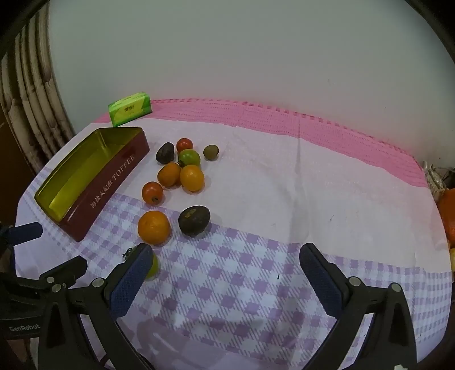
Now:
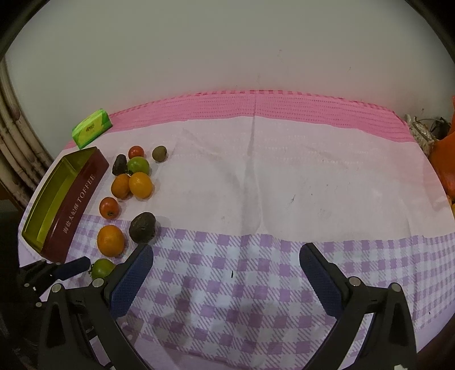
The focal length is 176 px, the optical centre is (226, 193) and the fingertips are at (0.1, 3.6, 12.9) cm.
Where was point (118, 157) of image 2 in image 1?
[166, 145]
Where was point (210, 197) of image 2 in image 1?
[262, 204]
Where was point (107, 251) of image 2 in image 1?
[150, 237]
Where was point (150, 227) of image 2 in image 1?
[206, 221]
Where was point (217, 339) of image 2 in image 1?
[257, 336]
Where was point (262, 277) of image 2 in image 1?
[307, 281]
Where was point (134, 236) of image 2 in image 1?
[187, 227]
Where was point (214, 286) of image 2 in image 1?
[261, 285]
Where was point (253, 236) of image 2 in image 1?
[301, 244]
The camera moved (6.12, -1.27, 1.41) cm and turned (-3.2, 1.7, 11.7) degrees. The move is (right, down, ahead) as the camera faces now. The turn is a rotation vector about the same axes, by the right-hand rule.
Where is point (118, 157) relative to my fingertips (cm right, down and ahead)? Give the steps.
In image 1: (166, 145)
Lens distortion: too large to triangulate
Estimated depth ≈ 25.9 cm
Right of the camera ≈ -18.6 cm
Down from the camera ≈ -6.2 cm
Offset = (right, down, depth) − fingertips = (-18.6, -6.2, 25.9) − (0.1, 3.6, 12.9) = (-18.7, -9.8, 13.0) cm
Between the fingers? no
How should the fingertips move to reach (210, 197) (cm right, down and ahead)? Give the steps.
In image 1: (262, 204)
Lens distortion: small
Without the rotation = (262, 204) rotated by (3.2, -1.7, -11.7) degrees = (257, 187)
Parallax in x = 257 − 210 = 47 px
Pixels from centre = 257 − 226 = 31 px
Depth = (focal length × move right − pixels from centre × move ahead) / parallax = (176 × 6.12 − 31 × 1.41) / 47 = (1077.12 − 43.71) / 47 = 1033.41 / 47 = 22.0 cm
Right of the camera = (x − centre x) × depth / focal length = (210 − 226) × 22.0 / 176 = -2.0 cm
Down from the camera = (y − centre y) × depth / focal length = (197 − 193) × 22.0 / 176 = 0.5 cm
Offset = (right, down, depth) − fingertips = (-2.0, 0.5, 22.0) − (0.1, 3.6, 12.9) = (-2.1, -3.1, 9.1) cm
Between the fingers? no
